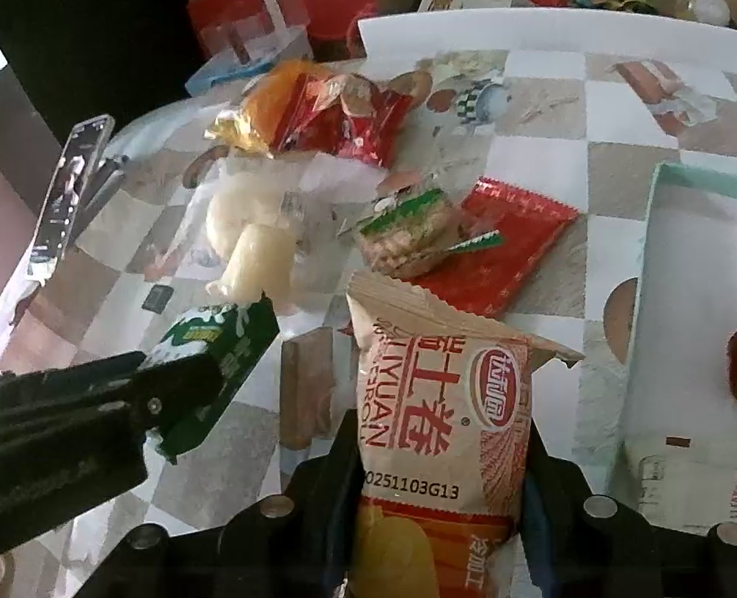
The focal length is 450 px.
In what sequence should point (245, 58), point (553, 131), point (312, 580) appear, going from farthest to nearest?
1. point (245, 58)
2. point (553, 131)
3. point (312, 580)

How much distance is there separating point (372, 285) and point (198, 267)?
0.632 feet

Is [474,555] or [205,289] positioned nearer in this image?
[474,555]

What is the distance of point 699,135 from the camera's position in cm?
22.1

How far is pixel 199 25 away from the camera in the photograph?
1.799ft

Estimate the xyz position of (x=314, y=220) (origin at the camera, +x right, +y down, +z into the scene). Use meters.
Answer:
(-0.033, -0.047, 0.269)

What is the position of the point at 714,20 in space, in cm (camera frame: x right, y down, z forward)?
(32.6, -28.2, 28.1)

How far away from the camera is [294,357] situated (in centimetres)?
21.6

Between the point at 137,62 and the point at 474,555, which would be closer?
the point at 474,555

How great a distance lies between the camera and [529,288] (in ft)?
0.66

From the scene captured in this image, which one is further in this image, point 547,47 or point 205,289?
point 547,47

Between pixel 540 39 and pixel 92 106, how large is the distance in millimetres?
531

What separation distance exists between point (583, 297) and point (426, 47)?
30.0 centimetres

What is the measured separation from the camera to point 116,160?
40.2 cm

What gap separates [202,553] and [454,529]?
49 mm

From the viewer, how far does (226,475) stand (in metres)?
0.19

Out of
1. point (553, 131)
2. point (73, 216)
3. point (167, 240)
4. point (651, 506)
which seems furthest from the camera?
point (73, 216)

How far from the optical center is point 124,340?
264 mm

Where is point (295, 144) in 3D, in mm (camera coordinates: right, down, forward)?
(-47, -96, 270)

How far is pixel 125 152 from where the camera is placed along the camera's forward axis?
1.458 feet

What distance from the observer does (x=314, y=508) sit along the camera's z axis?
0.08m

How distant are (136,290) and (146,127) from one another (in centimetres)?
28.7

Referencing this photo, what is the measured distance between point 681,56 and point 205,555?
0.44 meters
